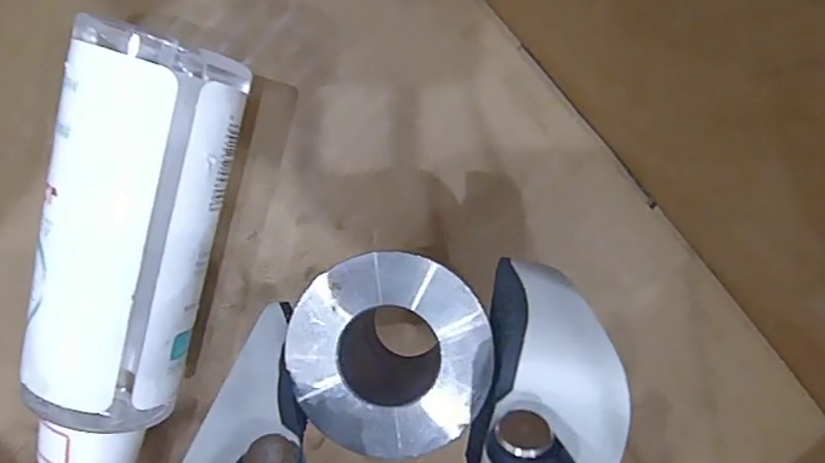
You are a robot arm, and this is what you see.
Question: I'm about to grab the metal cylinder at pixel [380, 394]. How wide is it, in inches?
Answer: I'd say 1.4 in.

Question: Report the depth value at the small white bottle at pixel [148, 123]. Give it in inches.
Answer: Estimated at 4.9 in.

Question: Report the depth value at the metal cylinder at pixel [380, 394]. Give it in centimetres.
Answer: 10.3 cm.

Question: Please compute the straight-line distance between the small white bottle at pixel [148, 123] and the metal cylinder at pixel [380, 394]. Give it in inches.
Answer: My estimate is 3.1 in.

